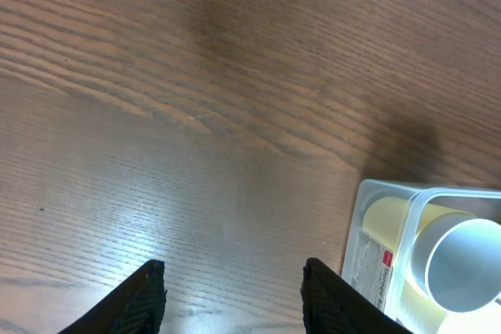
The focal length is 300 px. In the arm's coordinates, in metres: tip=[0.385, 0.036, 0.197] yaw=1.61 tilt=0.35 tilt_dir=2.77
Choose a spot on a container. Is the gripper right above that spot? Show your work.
Container: pixel (376, 270)
Spot straight below the gripper: (195, 173)
Gap right in the image ≈ 0.153 m
Gap up in the image ≈ -0.075 m
Image right, in the arm's axes = (cos(yaw), sin(yaw)) = (cos(1.61), sin(1.61)) = (-0.039, 0.999)
Image up, in the arm's axes = (-sin(yaw), cos(yaw)) = (-0.999, -0.039)
Move = gap right × image right + gap up × image up = 0.153 × (-0.039, 0.999) + (-0.075) × (-0.999, -0.039) = (0.069, 0.156) m
Target = tip + move = (0.385, 0.036) + (0.069, 0.156) = (0.454, 0.192) m
Length of the move = √(0.069² + 0.156²) = 0.171 m
Lined up (within 0.02 m)? 0.171 ≥ 0.02, so no
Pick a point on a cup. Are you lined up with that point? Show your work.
Cup: pixel (462, 260)
Spot straight below the gripper: (195, 173)
Gap right in the image ≈ 0.214 m
Gap up in the image ≈ -0.059 m
Image right, in the arm's axes = (cos(yaw), sin(yaw)) = (cos(1.61), sin(1.61)) = (-0.039, 0.999)
Image up, in the arm's axes = (-sin(yaw), cos(yaw)) = (-0.999, -0.039)
Move = gap right × image right + gap up × image up = 0.214 × (-0.039, 0.999) + (-0.059) × (-0.999, -0.039) = (0.051, 0.216) m
Target = tip + move = (0.385, 0.036) + (0.051, 0.216) = (0.436, 0.252) m
Length of the move = √(0.051² + 0.216²) = 0.222 m
Lined up (within 0.02 m)? 0.222 ≥ 0.02, so no
